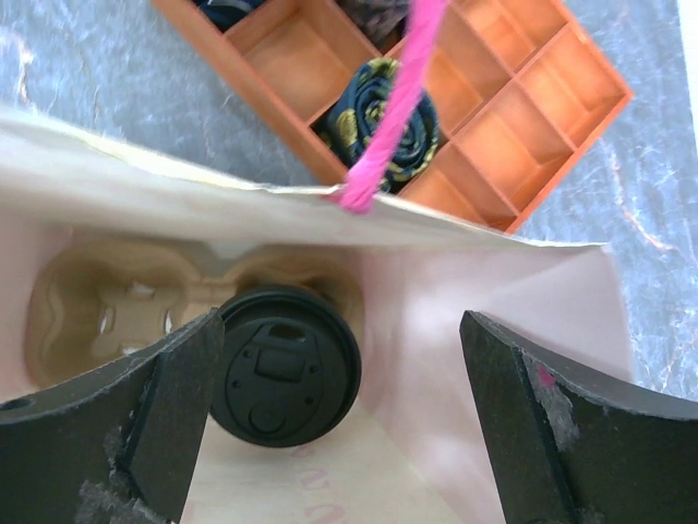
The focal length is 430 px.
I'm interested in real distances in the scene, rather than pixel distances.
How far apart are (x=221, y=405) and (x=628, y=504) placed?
0.187 meters

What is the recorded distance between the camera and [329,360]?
224 mm

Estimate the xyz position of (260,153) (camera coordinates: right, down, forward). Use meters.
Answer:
(-0.071, -0.090, 0.349)

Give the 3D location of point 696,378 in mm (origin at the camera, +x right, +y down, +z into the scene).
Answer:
(370, 122, 447)

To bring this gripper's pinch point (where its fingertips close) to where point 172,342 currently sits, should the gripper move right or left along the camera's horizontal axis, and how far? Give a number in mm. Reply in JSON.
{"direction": "left", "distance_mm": 45}

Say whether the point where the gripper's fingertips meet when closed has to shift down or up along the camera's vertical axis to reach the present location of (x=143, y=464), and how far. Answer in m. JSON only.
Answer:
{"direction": "down", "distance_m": 0.023}

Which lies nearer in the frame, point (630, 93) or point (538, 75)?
point (630, 93)

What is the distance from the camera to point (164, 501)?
0.102 metres

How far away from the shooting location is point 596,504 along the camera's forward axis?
73mm

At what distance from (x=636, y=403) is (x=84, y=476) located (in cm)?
9.4

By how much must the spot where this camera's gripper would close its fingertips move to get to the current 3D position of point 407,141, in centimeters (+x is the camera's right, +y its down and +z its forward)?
(4.8, -11.4, 17.7)

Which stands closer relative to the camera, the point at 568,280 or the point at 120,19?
the point at 568,280

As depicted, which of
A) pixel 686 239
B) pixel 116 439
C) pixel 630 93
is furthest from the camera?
pixel 686 239

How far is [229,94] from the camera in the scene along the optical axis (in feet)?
1.134

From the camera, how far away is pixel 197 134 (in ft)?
1.109

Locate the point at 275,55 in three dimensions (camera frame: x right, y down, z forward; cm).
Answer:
(-6.0, -17.3, 35.3)

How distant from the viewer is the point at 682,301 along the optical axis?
44.9 cm

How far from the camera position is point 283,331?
0.726 ft

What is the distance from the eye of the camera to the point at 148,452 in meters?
0.094

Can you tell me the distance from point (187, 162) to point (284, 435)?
224 mm

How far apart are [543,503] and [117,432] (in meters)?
0.089

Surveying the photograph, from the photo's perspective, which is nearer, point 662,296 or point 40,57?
point 40,57

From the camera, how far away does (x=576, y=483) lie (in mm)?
77

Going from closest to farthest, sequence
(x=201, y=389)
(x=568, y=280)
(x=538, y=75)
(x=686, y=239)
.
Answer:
(x=568, y=280), (x=201, y=389), (x=538, y=75), (x=686, y=239)

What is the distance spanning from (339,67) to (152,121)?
0.528 feet

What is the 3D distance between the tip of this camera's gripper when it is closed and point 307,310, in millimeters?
79

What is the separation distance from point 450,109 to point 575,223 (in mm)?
168
